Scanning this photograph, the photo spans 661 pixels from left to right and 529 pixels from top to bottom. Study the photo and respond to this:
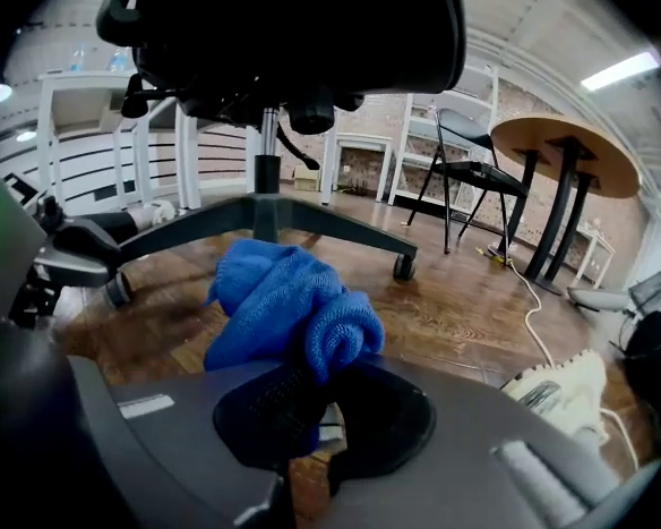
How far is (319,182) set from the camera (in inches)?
83.28

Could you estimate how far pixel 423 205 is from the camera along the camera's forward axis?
7.137 feet

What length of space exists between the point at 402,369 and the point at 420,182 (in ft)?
8.925

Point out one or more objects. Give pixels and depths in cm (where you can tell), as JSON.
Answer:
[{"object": "folding chair", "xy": [473, 171], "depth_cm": 55.1}, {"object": "bunched blue cloth", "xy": [284, 309]}, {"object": "round table", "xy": [563, 145]}]

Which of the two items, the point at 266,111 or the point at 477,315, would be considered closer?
the point at 266,111

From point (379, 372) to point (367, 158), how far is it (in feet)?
9.103

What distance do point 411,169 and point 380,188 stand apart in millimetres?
705

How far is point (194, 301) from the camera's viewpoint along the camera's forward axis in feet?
0.827

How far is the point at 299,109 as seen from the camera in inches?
7.21

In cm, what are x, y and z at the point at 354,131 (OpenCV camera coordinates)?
(36.7, -196.7, 215.7)

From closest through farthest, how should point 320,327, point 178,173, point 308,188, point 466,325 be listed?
point 320,327 < point 466,325 < point 178,173 < point 308,188

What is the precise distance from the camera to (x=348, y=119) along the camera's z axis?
2.103 m

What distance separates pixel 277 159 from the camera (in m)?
0.280

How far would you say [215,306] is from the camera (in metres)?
0.255

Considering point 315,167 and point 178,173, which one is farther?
point 178,173

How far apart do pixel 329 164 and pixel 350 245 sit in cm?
86.3

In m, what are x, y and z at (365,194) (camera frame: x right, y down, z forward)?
(0.526, -1.066, 2.464)

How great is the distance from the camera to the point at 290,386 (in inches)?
2.86
